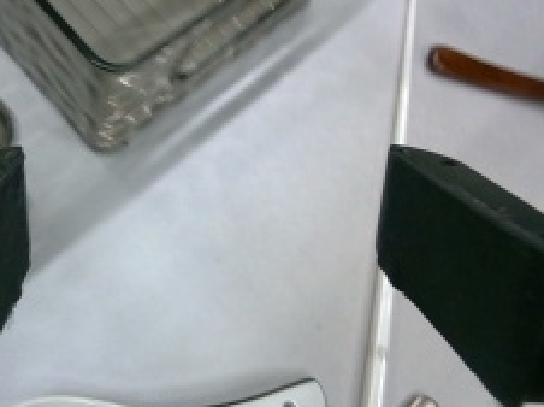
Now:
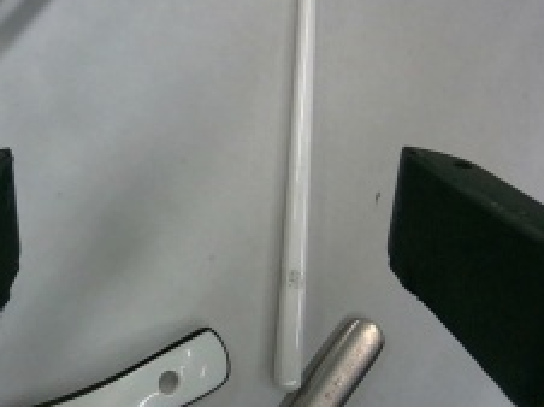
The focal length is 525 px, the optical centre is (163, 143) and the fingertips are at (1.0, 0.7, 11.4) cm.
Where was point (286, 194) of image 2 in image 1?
[375, 290]
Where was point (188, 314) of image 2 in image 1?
[299, 365]
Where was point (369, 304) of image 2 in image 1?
[430, 385]
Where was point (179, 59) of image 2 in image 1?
[307, 180]
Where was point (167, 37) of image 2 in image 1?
[300, 164]
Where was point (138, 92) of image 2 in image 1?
[278, 198]
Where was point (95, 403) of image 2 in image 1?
out of view
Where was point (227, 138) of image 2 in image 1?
[336, 242]
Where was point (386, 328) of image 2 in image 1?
out of view
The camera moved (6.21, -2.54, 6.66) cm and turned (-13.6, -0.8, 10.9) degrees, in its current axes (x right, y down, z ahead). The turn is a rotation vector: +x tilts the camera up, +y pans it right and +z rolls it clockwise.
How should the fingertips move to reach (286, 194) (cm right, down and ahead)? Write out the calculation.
Same point in image 1: (375, 290)
Lens distortion: small
With the camera's turn undone = (375, 290) rotated by (13.6, 0.8, -10.9) degrees = (389, 121)
Parallax in x = 389 - 286 = 103 px
Pixels from centre = 389 - 163 = 226 px
Depth = (focal length * move right - pixels from centre * move ahead) / parallax = (525 * 6.21 - 226 * 6.66) / 103 = (3260.25 - 1505.16) / 103 = 1755.09 / 103 = 17.0 cm
Right of the camera = (x - centre x) * depth / focal length = (286 - 163) * 17.0 / 525 = 4.0 cm
Down from the camera = (y - centre y) * depth / focal length = (194 - 143) * 17.0 / 525 = 1.7 cm
From the fingertips = (right, down, depth) - fingertips = (4.0, 1.7, 17.0) - (1.0, 0.7, 11.4) = (3.0, 1.0, 5.6) cm
Between the fingers? no
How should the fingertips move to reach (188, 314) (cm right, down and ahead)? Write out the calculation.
Same point in image 1: (299, 365)
Lens distortion: small
With the camera's turn undone = (299, 365) rotated by (13.6, 0.8, -10.9) degrees = (324, 203)
Parallax in x = 324 - 188 = 136 px
Pixels from centre = 324 - 163 = 161 px
Depth = (focal length * move right - pixels from centre * move ahead) / parallax = (525 * 6.21 - 161 * 6.66) / 136 = (3260.25 - 1072.26) / 136 = 2187.99 / 136 = 16.1 cm
Right of the camera = (x - centre x) * depth / focal length = (188 - 163) * 16.1 / 525 = 0.8 cm
Down from the camera = (y - centre y) * depth / focal length = (314 - 143) * 16.1 / 525 = 5.2 cm
From the fingertips = (right, down, depth) - fingertips = (0.8, 5.2, 16.1) - (1.0, 0.7, 11.4) = (-0.2, 4.5, 4.7) cm
Between the fingers? no
